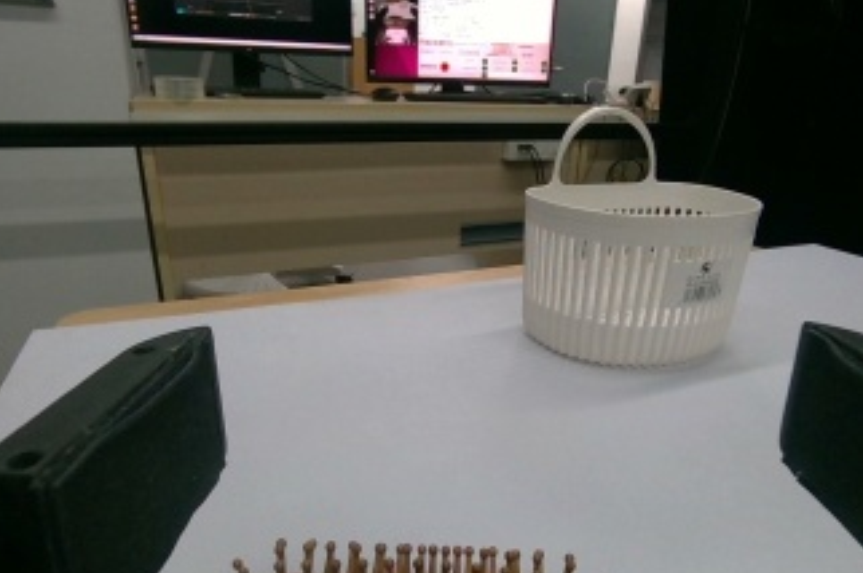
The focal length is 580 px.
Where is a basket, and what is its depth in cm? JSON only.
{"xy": [639, 247], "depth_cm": 33.8}
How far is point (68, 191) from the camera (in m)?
1.23
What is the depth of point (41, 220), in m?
1.23
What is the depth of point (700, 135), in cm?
148.7
